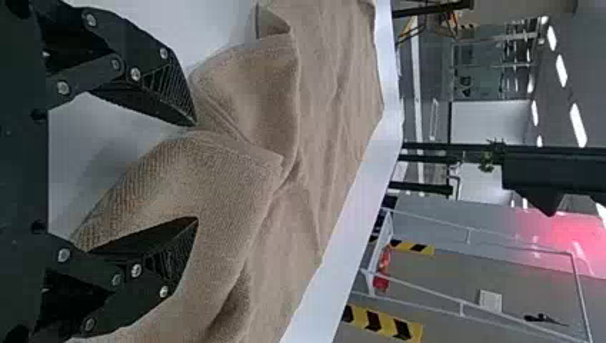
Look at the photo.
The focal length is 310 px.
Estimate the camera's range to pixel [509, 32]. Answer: around 838.2 centimetres
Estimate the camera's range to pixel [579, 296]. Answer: around 166.6 centimetres
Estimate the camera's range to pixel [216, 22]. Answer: around 25.8 centimetres
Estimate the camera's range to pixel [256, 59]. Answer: around 26.7 centimetres
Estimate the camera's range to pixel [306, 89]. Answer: around 37.7 centimetres
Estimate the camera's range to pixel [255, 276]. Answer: around 31.3 centimetres
